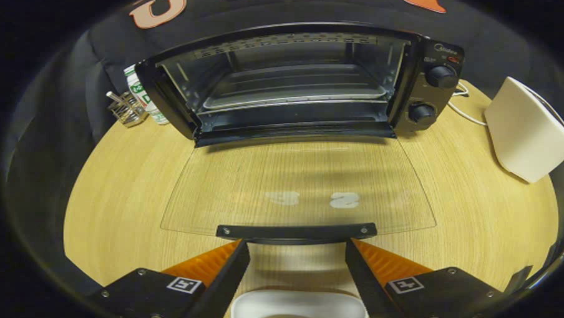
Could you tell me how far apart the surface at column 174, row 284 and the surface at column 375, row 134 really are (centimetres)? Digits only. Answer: 26.2
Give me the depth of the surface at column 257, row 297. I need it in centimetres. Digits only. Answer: 15.8
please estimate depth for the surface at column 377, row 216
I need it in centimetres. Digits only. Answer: 19.1
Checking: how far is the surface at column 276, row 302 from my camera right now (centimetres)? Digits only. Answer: 15.1
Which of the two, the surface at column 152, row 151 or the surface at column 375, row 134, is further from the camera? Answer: surface at column 152, row 151
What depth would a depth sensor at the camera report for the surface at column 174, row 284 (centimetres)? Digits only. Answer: 7.0
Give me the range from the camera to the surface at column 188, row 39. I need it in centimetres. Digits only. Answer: 15.5
